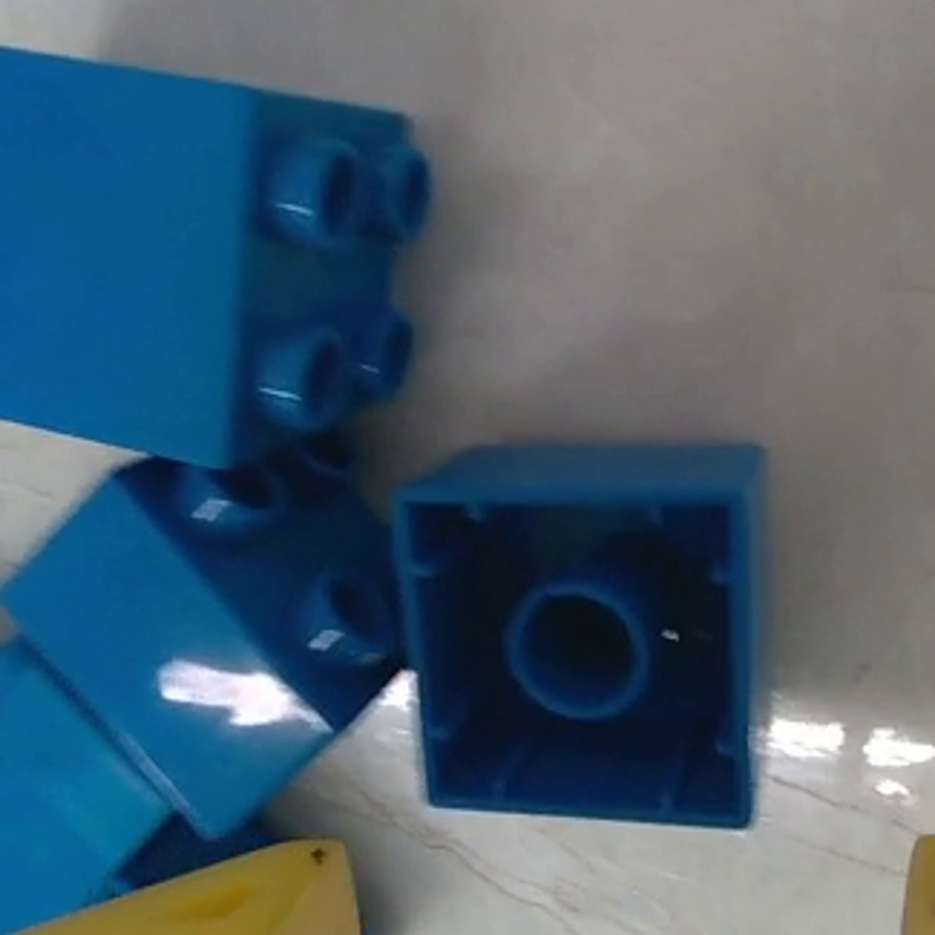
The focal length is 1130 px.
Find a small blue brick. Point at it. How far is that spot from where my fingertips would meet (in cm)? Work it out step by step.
Where the fingertips would meet: at (626, 899), depth ≈ 9.3 cm
Small blue brick: at (214, 605), depth ≈ 9.8 cm
Ahead = object depth - fingertip depth = 9.8 - 9.3 = 0.5 cm
Right of the fingertips ≈ -3.6 cm
Down from the fingertips ≈ -2.3 cm
Straight-line distance = √(ahead² + right² + down²) = √(0.5² + (-3.6)² + (-2.3)²) = 4.3 cm
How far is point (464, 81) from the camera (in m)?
0.114
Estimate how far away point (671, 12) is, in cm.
10.8
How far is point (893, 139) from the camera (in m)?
0.106
